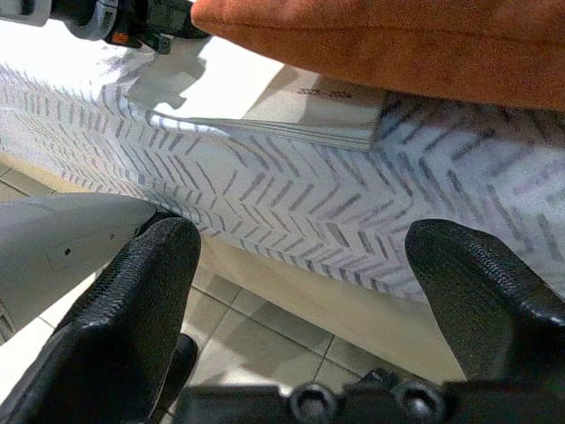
[INFO] range delta the surface at (268, 240) minus the surface at (263, 144): 9 centimetres
[INFO] larger camera distance the surface at (438, 120) or the surface at (145, 304): the surface at (438, 120)
[INFO] the surface at (152, 35) or the surface at (128, 276) nearer camera: the surface at (128, 276)
[INFO] the surface at (139, 259) depth: 7 centimetres
[INFO] the surface at (152, 35) distance from the surface at (145, 304): 28 centimetres
